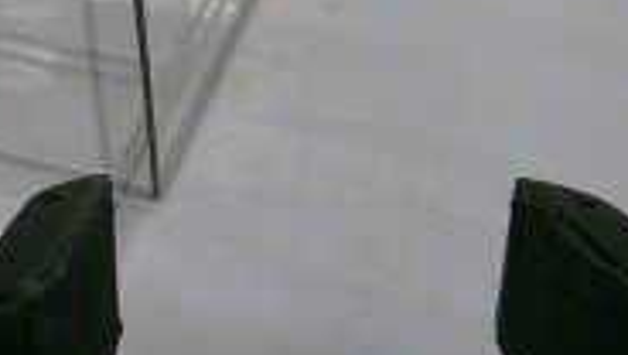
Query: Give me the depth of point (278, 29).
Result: 23.3 cm
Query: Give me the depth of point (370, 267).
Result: 17.8 cm
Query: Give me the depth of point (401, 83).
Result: 22.2 cm
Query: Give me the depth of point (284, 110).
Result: 21.0 cm
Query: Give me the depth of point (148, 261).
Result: 17.2 cm
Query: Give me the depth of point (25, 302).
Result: 6.7 cm
